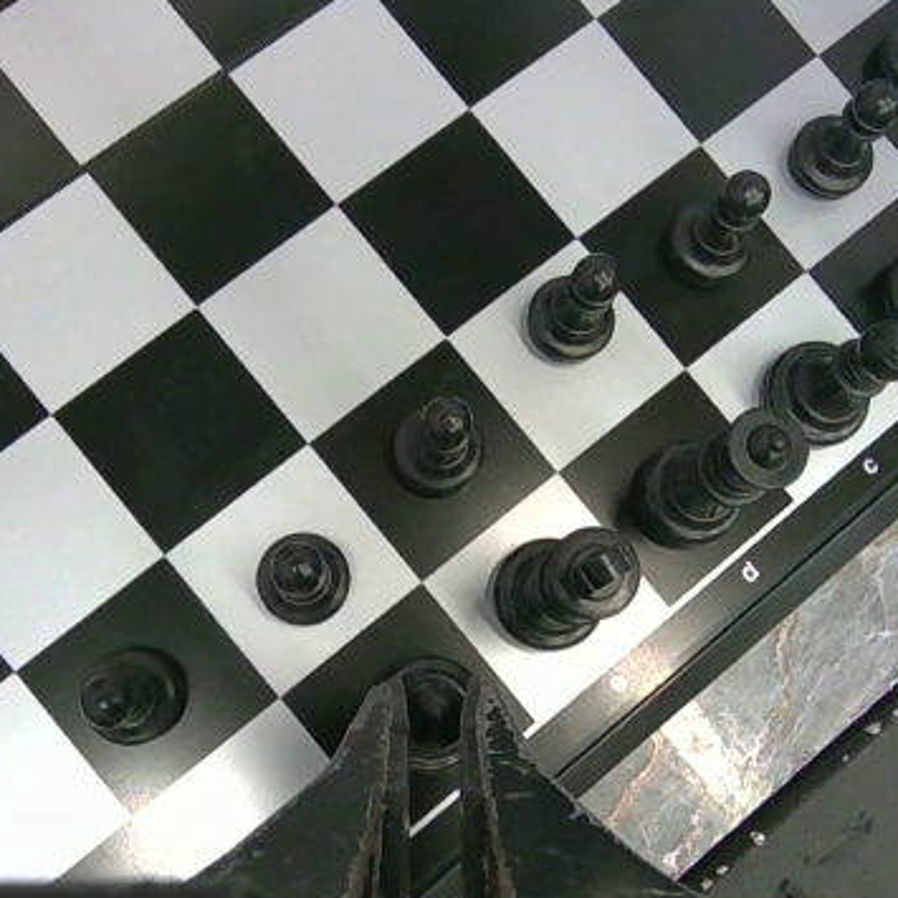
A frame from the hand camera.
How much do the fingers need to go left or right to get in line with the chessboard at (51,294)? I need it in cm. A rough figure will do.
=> Probably 7cm left.
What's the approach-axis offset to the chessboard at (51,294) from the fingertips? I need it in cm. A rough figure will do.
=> 7cm or so.
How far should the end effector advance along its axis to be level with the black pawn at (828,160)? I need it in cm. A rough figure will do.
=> 10cm forward.
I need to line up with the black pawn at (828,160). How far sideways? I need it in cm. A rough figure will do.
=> Roughly 7cm right.
